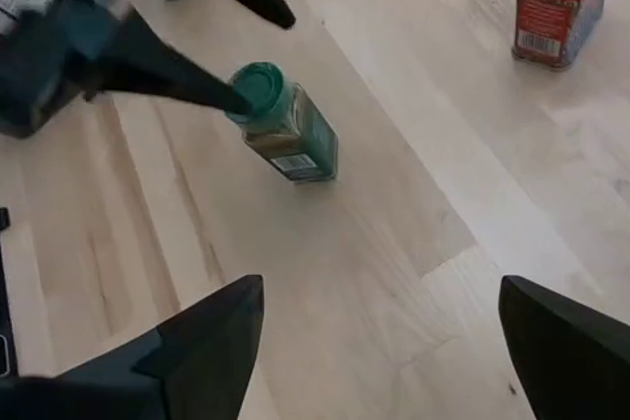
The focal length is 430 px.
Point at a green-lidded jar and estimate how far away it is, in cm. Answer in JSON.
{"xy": [288, 134], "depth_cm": 27.6}
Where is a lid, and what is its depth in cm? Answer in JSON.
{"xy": [258, 82], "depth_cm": 26.8}
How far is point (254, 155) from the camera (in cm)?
38.7
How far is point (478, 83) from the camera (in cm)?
33.6
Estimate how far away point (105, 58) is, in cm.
17.2
